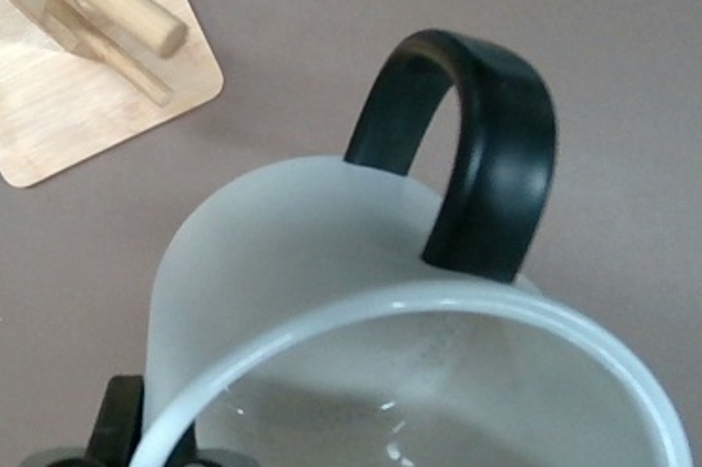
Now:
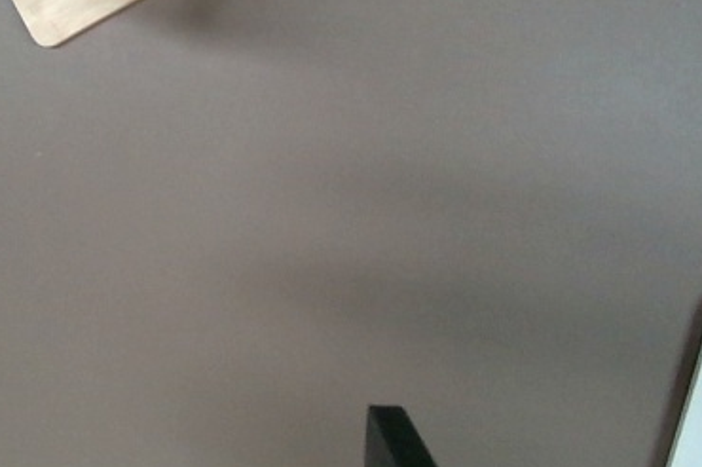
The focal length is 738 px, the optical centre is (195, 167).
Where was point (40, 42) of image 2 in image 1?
[11, 181]
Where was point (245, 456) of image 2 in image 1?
out of view
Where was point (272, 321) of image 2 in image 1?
out of view
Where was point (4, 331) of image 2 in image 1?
out of view
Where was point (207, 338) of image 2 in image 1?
out of view
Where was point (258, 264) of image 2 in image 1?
hidden
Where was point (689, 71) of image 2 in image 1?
out of view
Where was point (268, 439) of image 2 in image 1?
out of view
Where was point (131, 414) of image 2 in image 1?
out of view
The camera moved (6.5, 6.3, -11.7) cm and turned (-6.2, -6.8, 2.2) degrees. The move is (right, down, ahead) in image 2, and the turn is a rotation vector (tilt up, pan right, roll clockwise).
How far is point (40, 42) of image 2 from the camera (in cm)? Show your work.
Match in image 1: (11, 181)
Lens distortion: small
Without the rotation = (11, 181) rotated by (6.2, 6.8, -2.2) degrees = (101, 107)
Disparity in y = 107 - 42 = 65 px
Pixels from centre = 107 - 167 = -60 px
Depth = (focal length * move down - pixels from centre * move ahead) / disparity = (738 * 6.3 - (-60) * (-11.7)) / 65 = (4649.4 - 702) / 65 = 3947.4 / 65 = 60.7 cm
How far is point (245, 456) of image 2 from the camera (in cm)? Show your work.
Match in image 1: out of view, so can't triangulate
Estimated depth ≈ 65.0 cm
